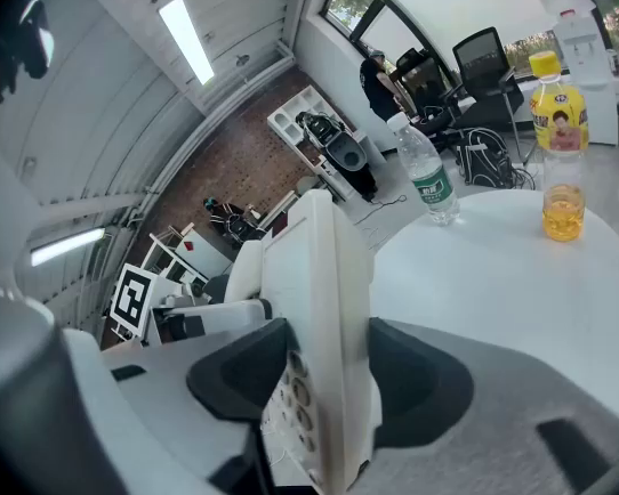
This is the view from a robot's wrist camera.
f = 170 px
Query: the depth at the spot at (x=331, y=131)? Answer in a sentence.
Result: Relative to the camera, the spot at (x=331, y=131) sits at a depth of 1.626 metres.
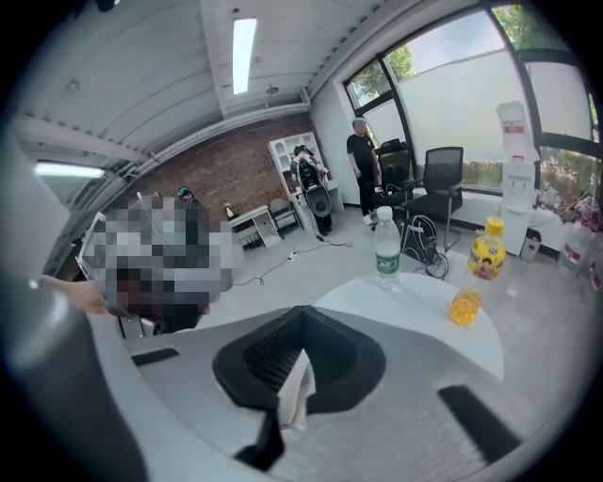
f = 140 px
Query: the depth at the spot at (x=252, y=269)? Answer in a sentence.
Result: Relative to the camera, the spot at (x=252, y=269) sits at a depth of 2.172 metres.
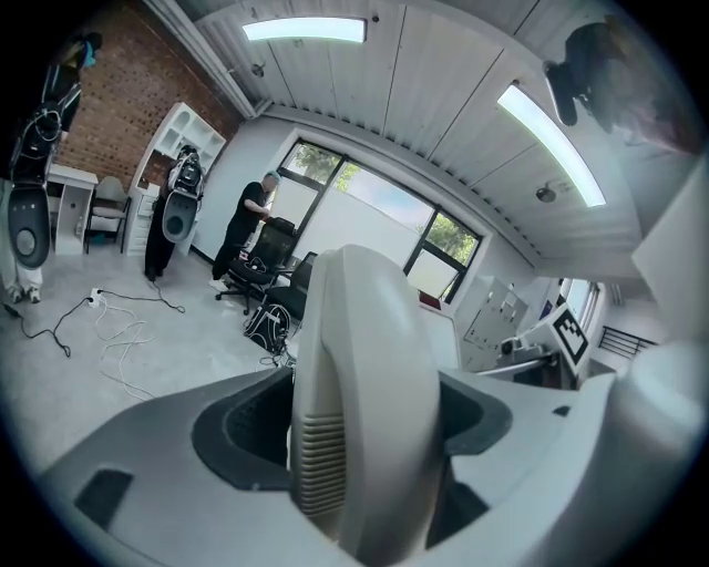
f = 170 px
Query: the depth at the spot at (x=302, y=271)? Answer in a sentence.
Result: Relative to the camera, the spot at (x=302, y=271) sits at a depth of 1.964 metres.
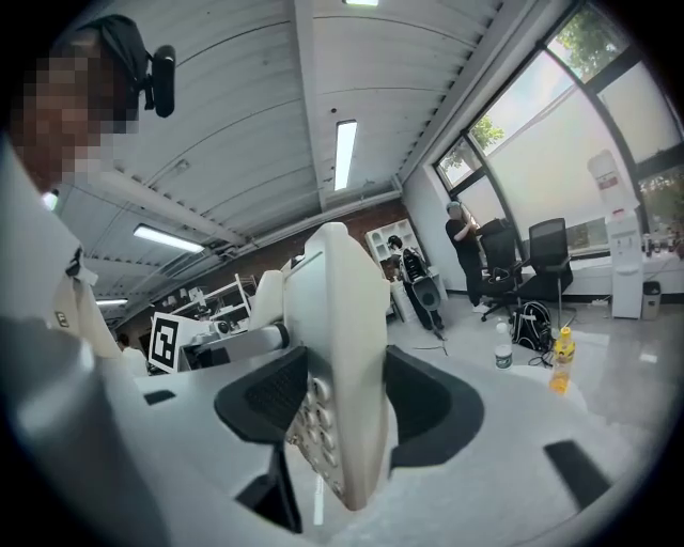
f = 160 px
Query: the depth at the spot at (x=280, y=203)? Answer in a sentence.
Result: Relative to the camera, the spot at (x=280, y=203) sits at a depth of 2.729 metres.
